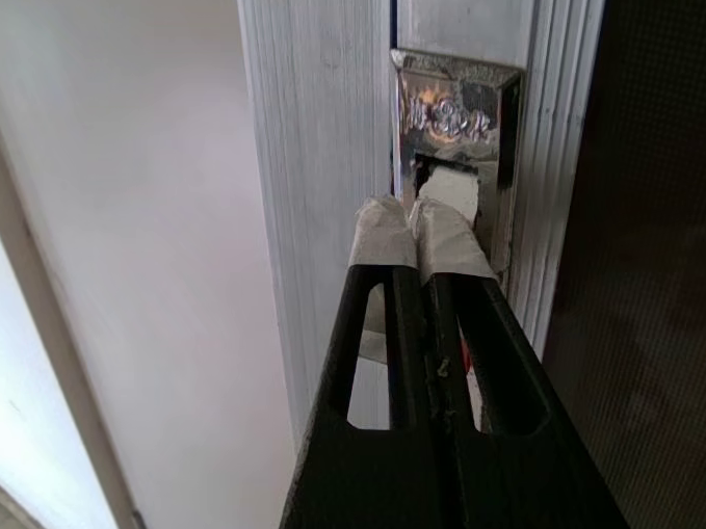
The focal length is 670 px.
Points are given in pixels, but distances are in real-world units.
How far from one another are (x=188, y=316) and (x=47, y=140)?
224 millimetres

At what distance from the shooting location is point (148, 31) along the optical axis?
476 mm

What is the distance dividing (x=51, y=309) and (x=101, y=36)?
1.557 feet

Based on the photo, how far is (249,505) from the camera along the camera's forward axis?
0.813 meters

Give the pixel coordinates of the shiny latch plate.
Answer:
[458,116]

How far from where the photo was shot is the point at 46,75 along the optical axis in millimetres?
600

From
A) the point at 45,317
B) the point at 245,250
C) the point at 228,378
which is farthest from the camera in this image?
the point at 45,317

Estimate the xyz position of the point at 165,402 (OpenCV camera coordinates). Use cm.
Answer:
(-22.3, 16.4, 80.8)

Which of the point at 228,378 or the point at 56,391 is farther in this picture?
the point at 56,391

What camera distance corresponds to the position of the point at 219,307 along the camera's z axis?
612mm

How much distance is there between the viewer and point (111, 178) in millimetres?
619

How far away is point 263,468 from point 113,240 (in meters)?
0.287

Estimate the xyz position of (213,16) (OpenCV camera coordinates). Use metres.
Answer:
(-0.089, -0.158, 0.425)

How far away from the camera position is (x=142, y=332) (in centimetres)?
74.9

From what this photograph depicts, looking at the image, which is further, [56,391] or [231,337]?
[56,391]

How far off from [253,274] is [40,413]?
70.6cm

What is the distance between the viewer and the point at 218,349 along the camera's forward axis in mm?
653

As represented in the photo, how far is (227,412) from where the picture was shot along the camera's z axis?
71.5 centimetres
